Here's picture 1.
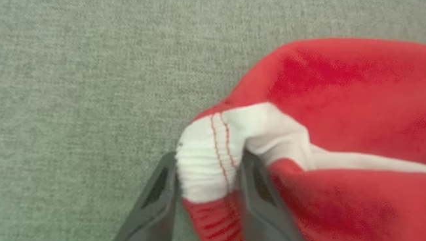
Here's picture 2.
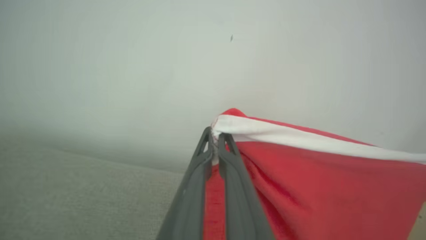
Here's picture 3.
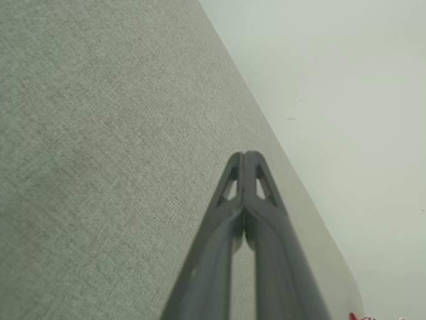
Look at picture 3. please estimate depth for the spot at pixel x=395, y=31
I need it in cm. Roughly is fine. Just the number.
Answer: 49
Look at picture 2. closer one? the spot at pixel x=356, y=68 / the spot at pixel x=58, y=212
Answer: spot at pixel x=58, y=212
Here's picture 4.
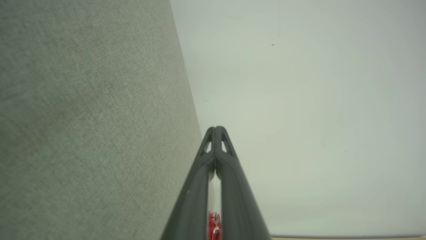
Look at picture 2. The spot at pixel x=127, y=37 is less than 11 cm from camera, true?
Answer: No.
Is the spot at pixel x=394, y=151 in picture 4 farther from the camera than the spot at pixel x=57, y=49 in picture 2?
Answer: Yes.
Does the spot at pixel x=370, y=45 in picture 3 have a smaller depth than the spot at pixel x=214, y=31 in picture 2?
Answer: No.
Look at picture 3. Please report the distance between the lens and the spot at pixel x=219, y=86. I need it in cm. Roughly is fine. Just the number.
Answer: 36
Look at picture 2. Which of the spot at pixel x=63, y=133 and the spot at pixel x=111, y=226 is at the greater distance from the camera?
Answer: spot at pixel x=63, y=133
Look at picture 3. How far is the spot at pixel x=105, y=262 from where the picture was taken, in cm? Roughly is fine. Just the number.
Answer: 16
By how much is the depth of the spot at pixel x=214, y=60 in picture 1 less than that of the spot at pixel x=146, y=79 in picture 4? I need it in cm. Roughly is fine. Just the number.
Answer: 11
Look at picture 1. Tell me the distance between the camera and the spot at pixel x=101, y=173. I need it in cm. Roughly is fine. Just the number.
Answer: 10
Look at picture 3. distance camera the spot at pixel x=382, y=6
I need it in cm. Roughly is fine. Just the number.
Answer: 47
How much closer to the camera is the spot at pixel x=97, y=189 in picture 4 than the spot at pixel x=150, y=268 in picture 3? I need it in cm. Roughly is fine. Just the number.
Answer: 3
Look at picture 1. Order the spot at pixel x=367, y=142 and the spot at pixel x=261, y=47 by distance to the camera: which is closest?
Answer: spot at pixel x=367, y=142
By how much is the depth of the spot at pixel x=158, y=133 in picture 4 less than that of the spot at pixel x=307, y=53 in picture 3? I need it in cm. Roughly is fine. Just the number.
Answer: 29
